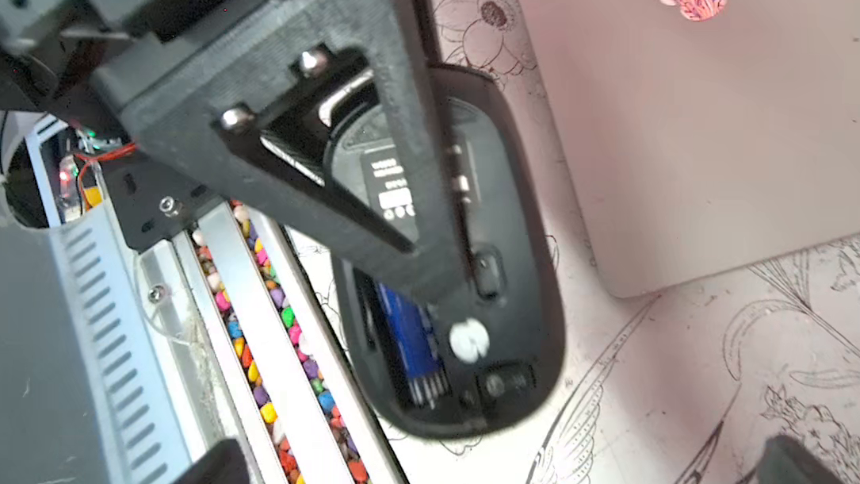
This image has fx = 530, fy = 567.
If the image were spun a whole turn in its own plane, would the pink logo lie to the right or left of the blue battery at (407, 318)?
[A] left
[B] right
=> B
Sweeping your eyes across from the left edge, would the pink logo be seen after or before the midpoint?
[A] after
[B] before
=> A
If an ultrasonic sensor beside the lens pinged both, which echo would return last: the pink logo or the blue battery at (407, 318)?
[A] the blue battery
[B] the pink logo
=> B
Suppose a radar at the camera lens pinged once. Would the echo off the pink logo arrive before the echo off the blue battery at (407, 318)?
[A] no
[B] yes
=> A
